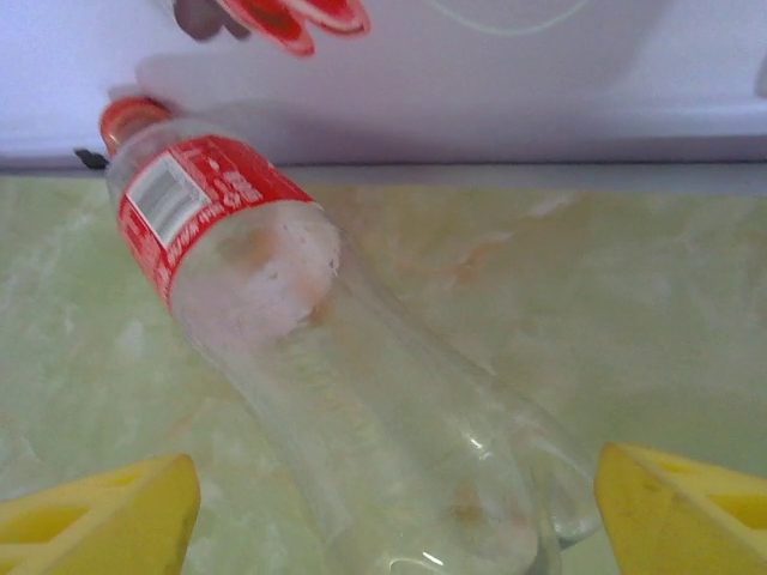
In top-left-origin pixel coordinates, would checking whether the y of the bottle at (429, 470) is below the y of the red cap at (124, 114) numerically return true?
no
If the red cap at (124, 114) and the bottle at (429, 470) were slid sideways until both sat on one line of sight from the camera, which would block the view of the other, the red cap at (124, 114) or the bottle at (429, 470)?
the bottle
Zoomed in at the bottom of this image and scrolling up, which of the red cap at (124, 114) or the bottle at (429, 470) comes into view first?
the bottle
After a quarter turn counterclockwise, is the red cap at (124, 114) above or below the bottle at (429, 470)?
below
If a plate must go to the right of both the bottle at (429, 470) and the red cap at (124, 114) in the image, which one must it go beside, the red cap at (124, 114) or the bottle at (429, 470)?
the bottle
